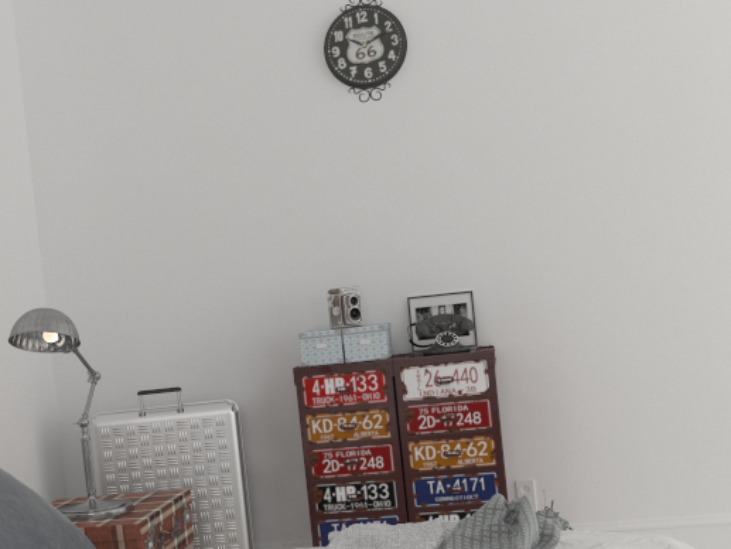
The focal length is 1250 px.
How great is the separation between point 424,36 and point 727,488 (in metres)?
2.09

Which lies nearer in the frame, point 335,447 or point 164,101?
point 335,447

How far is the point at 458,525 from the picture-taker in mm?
3194

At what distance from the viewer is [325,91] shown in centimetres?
505

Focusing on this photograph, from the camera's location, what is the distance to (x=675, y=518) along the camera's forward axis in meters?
4.90

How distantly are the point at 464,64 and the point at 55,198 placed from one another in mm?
1752

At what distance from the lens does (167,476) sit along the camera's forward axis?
482 cm

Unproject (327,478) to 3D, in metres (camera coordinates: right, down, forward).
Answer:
(-0.15, 0.78, 4.77)

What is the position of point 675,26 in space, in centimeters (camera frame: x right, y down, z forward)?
(115, -92, 492)

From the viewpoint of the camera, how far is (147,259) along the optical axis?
5133mm

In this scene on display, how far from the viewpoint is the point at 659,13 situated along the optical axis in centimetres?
492

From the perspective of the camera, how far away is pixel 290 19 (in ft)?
16.6

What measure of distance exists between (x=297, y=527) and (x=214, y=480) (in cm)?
45

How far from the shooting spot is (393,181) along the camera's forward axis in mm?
5025

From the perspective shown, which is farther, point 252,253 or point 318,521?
point 252,253

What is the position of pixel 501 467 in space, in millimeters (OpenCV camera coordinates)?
(501, 718, 4696)

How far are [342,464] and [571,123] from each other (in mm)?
1571

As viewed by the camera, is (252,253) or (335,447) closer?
(335,447)

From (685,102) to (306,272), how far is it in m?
1.57

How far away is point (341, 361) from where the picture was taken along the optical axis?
15.6ft

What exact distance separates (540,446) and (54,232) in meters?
2.17
